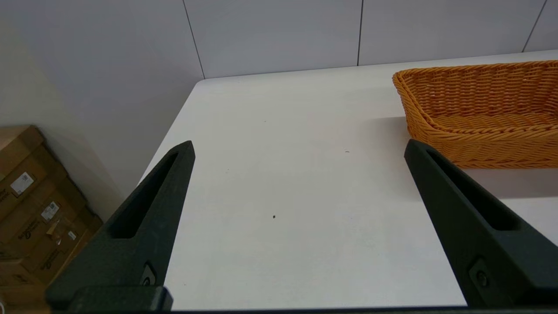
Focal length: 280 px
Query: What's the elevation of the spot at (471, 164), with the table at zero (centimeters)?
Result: 1.6
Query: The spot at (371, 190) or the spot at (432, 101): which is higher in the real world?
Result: spot at (432, 101)
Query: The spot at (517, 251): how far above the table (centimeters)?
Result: 22.7
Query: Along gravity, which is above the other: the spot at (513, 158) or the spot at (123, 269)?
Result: spot at (123, 269)
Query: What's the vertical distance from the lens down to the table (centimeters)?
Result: 29.2
